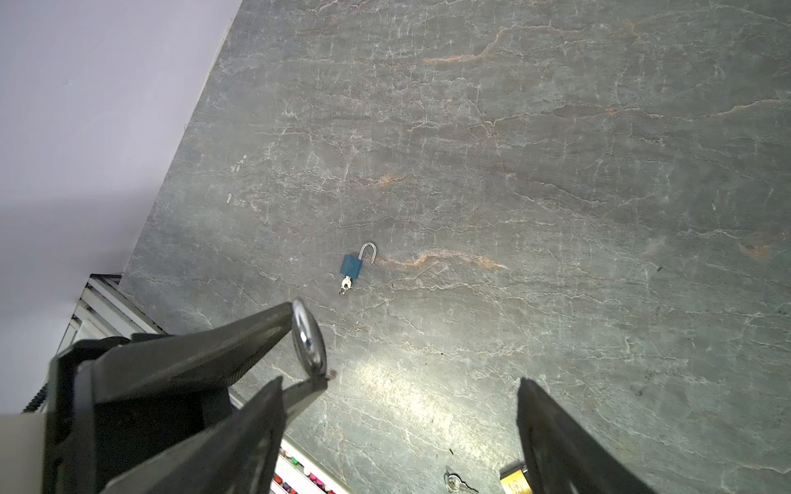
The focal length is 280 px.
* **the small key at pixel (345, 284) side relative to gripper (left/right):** Left
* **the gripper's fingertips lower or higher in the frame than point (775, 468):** Higher
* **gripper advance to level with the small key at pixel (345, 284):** 242 millimeters
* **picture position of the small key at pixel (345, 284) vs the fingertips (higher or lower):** Higher
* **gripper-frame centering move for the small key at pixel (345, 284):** Left 68 millimeters and down 131 millimeters
